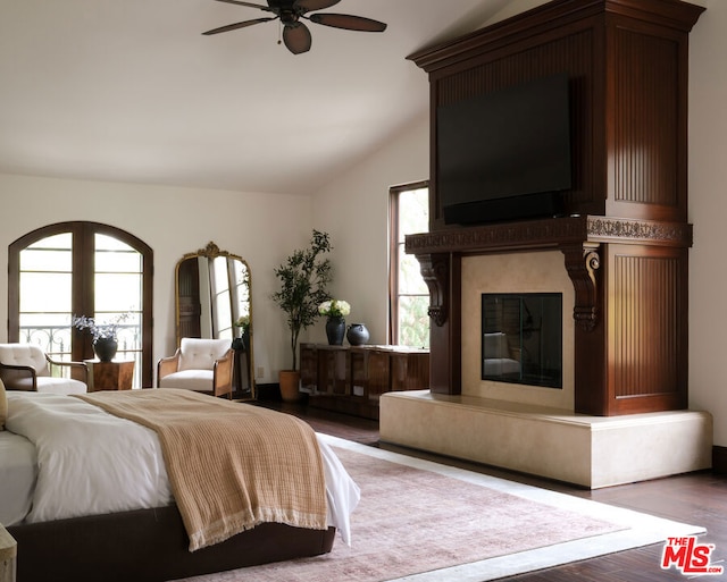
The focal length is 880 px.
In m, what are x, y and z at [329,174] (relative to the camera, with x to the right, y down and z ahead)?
(-0.37, -1.28, 9.66)

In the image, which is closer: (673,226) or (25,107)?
(673,226)

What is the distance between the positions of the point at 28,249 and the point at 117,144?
4.70ft

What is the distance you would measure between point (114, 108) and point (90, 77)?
1.90ft

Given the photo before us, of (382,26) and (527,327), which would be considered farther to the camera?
(527,327)

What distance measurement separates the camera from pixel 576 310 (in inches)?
225

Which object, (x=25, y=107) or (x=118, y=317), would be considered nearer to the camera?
(x=25, y=107)

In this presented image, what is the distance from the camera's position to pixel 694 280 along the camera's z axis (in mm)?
5977

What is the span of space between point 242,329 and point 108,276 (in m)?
1.56

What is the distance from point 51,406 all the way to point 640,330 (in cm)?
371

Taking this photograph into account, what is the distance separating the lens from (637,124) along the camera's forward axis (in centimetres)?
577

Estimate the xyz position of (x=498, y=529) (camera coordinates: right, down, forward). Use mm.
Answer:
(657, 1165, 4312)

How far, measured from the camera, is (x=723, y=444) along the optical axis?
228 inches

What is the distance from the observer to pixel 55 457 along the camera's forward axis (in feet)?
10.8

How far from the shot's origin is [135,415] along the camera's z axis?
3.84 m

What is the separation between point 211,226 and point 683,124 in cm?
527

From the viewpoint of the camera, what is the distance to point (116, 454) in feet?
11.2

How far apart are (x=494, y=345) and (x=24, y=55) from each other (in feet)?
13.2

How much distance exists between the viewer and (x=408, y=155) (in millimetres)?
8609

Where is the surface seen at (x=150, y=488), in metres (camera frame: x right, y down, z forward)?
(-0.83, 0.77, 3.44)

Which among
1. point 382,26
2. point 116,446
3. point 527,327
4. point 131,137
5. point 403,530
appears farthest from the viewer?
point 131,137

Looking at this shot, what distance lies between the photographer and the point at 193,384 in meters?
8.39

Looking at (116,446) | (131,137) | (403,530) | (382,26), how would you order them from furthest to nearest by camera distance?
(131,137), (382,26), (403,530), (116,446)
